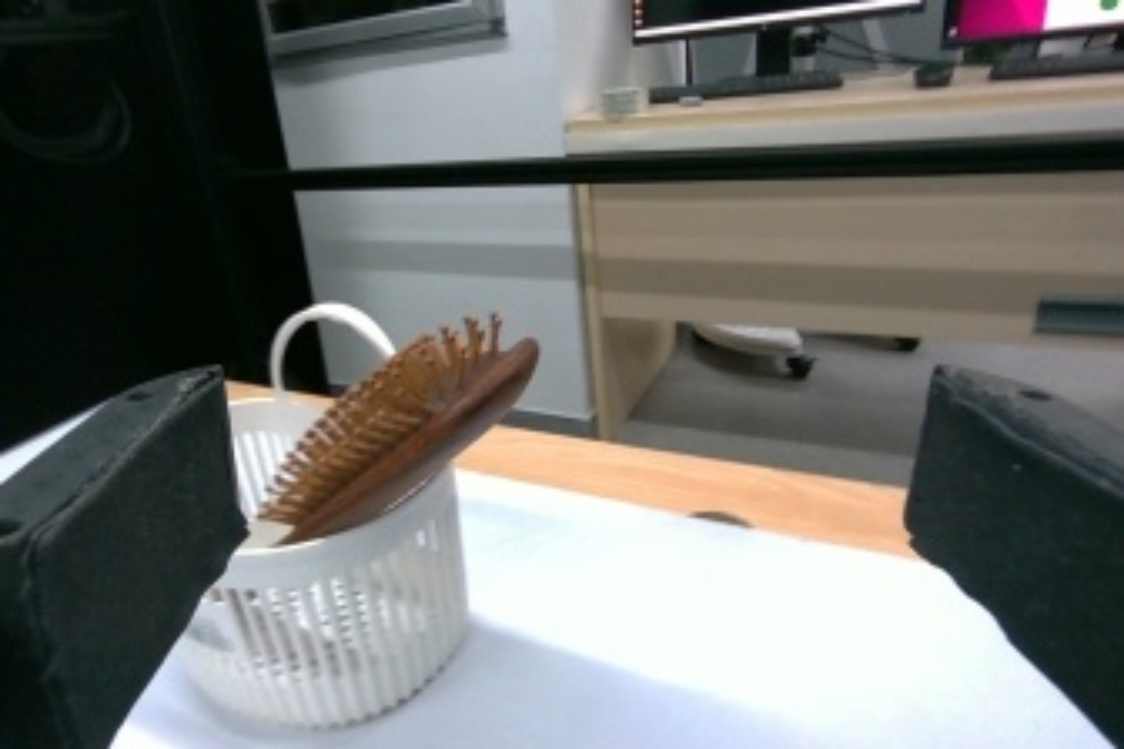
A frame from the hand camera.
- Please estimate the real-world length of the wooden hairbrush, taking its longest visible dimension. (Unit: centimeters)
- I'd put the wooden hairbrush at 10.7 centimeters.
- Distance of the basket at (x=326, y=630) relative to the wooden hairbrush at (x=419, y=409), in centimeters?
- The distance is about 10.7 centimeters.
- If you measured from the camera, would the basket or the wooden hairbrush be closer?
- The wooden hairbrush is closer to the camera.
